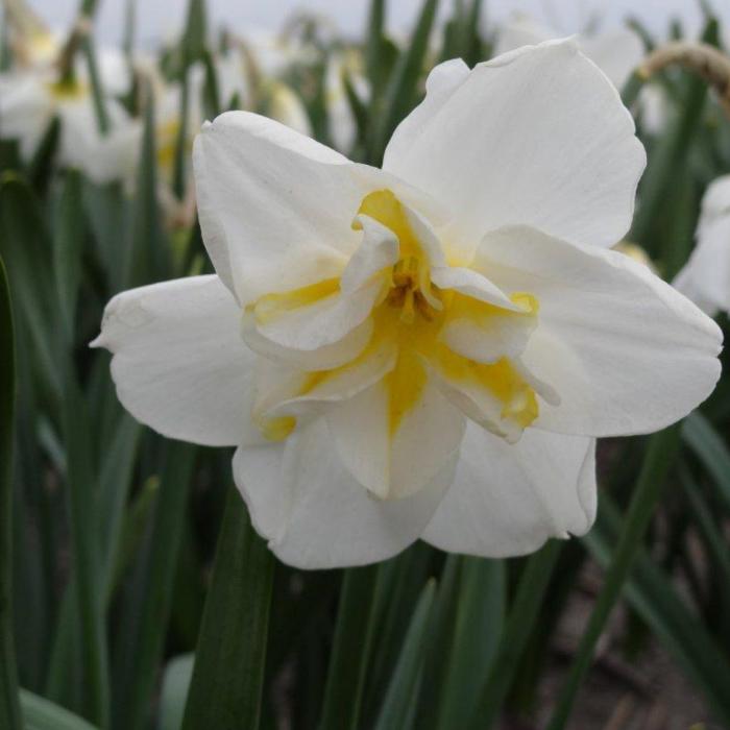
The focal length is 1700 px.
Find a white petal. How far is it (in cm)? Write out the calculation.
Pixel: (526, 149)
Edge pixels: (388, 145), (645, 155)
Apparent size = √((645 - 388)² + (155 - 145)²) = 257 px
Real size ≈ 3.7 cm
Depth = focal length · real size / apparent size = 1700 · 3.7 / 257 = 24.5 cm
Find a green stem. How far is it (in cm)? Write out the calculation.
Pixel: (621, 563)
Edge pixels: (556, 728), (673, 426)
Apparent size = √((673 - 556)² + (728 - 426)²) = 324 px
Real size ≈ 6.2 cm
Depth = focal length · real size / apparent size = 1700 · 6.2 / 324 = 32.5 cm
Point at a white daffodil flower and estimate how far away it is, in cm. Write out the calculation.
Pixel: (417, 317)
Edge pixels: (136, 416), (626, 228)
Apparent size = √((626 - 136)² + (416 - 228)²) = 525 px
Real size ≈ 7.6 cm
Depth = focal length · real size / apparent size = 1700 · 7.6 / 525 = 24.6 cm
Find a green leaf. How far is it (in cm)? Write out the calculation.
Pixel: (84, 551)
Edge pixels: (69, 363), (103, 726)
Apparent size = √((103 - 69)² + (726 - 363)²) = 365 px
Real size ≈ 7.3 cm
Depth = focal length · real size / apparent size = 1700 · 7.3 / 365 = 34.0 cm
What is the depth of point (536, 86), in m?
0.244
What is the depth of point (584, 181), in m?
0.244
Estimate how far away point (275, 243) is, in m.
0.247
